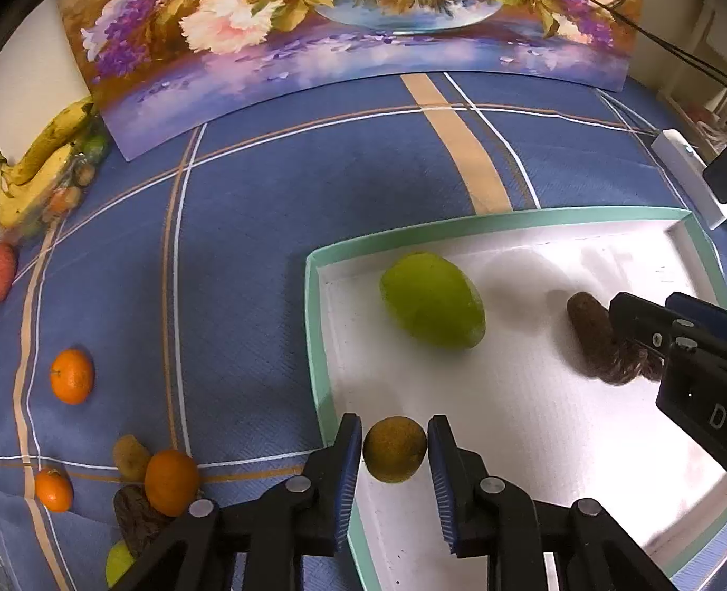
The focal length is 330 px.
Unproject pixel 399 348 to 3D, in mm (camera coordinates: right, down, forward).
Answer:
(18, 26, 159)

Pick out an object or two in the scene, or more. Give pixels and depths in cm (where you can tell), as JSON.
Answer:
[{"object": "dark brown avocado", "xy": [594, 339], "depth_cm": 13.0}, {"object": "flower painting", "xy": [344, 35]}, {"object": "white tray", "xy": [316, 336], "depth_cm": 13.9}, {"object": "blue checked tablecloth", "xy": [238, 262], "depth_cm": 18.6}, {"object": "green mango", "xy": [432, 300], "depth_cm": 13.4}, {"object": "small brownish-green round fruit", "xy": [395, 456], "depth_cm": 10.2}]

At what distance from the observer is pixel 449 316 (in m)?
0.134

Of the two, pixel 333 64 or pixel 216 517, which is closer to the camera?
pixel 216 517

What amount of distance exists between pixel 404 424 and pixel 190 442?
12.5 cm

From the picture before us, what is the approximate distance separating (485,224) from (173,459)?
0.654 ft

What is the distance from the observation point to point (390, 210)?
18.7 cm

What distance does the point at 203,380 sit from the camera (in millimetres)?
163

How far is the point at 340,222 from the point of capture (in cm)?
18.8

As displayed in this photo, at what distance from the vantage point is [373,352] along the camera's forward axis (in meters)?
0.159

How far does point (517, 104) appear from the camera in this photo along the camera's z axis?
234 mm

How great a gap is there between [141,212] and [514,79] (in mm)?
369

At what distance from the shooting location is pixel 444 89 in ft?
0.803

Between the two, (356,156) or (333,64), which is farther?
(333,64)

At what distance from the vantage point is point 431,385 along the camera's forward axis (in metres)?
0.150

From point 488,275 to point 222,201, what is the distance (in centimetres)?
18.0

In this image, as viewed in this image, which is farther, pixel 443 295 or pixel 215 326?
pixel 215 326

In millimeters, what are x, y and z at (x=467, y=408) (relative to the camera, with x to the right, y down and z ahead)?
(50, 54, 144)
